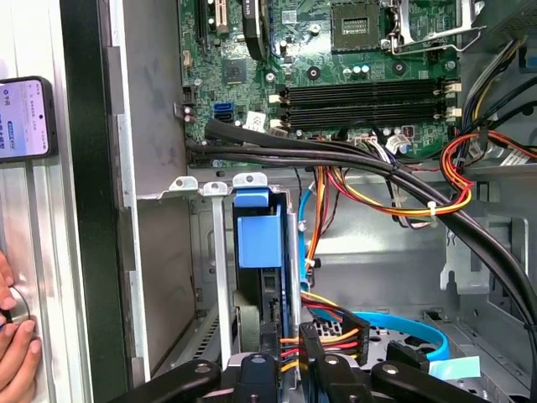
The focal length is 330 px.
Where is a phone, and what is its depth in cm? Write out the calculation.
Location: (27, 104)
Endpoints: (22, 77), (29, 159)
Size in pixels = sqrt((29 - 22)^2 + (159 - 77)^2) = 82 px
Physical size ≈ 8.0 cm
Depth = focal length * physical size / size in pixels = 330 * 8.0 / 82 = 32.2 cm
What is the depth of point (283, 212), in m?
0.178
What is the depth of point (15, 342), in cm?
33.5
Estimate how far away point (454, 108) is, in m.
0.274
